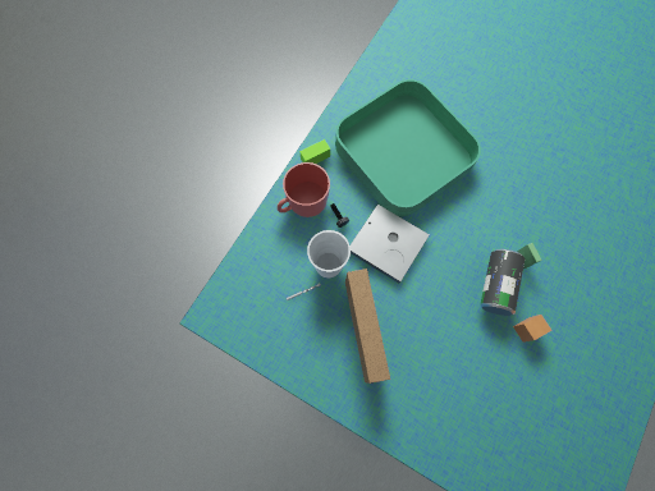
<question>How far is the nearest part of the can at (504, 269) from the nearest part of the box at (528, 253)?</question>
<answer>0.010 metres.</answer>
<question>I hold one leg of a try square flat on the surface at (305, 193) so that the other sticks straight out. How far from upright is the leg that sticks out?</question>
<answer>0 deg.</answer>
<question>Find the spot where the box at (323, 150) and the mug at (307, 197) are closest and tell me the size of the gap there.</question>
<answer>0.029 metres.</answer>
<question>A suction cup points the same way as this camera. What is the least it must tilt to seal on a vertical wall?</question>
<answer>73 deg.</answer>
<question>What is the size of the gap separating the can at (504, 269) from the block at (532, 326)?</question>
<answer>0.023 metres.</answer>
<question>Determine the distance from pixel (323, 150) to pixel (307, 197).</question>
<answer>0.111 metres.</answer>
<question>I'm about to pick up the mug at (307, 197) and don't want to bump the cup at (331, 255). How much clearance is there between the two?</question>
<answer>0.072 metres.</answer>
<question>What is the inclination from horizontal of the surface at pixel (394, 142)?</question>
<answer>0 deg.</answer>
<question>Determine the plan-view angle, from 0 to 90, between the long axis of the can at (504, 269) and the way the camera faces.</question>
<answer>16 deg.</answer>
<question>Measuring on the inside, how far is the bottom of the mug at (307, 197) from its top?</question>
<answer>0.076 metres.</answer>
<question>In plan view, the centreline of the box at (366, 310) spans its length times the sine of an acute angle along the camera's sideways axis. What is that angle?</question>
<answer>11 deg.</answer>
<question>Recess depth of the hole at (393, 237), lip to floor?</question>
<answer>0.014 metres.</answer>
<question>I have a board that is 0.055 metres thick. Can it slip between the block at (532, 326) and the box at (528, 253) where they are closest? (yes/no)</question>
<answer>Yes.</answer>
